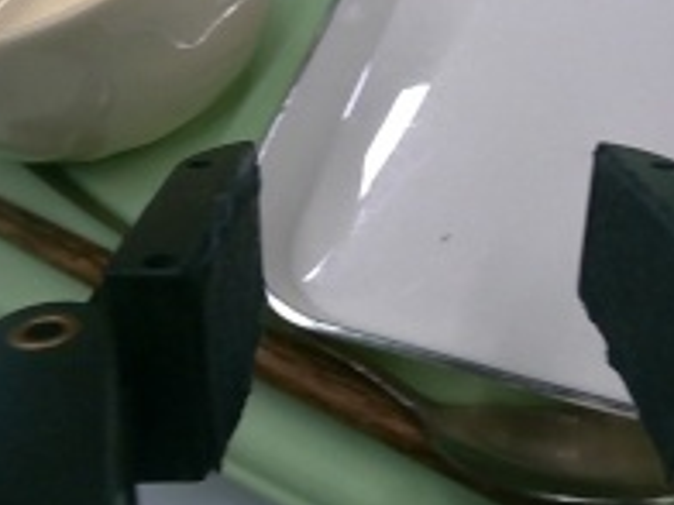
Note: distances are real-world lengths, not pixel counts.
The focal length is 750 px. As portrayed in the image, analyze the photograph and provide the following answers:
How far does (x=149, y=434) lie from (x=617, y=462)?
0.082 metres

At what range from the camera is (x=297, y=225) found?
18.3cm

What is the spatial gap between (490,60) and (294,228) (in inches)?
2.81

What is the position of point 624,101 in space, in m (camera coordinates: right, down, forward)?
(0.073, -0.038, 0.185)

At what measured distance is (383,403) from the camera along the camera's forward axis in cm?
14.6

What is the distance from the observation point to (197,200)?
92mm

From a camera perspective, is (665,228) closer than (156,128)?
Yes

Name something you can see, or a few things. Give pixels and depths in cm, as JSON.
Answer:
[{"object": "metal spoon", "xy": [541, 448], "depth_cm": 13.0}]

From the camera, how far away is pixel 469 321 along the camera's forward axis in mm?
163

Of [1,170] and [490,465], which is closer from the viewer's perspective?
[490,465]

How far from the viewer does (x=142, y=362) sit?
0.080m

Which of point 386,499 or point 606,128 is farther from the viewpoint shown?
point 606,128

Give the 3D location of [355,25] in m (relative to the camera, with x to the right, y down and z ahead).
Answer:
(0.006, -0.065, 0.212)

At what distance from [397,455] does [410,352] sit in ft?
0.076

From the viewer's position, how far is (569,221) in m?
0.171

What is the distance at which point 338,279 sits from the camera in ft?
0.569

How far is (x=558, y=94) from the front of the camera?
0.189 m
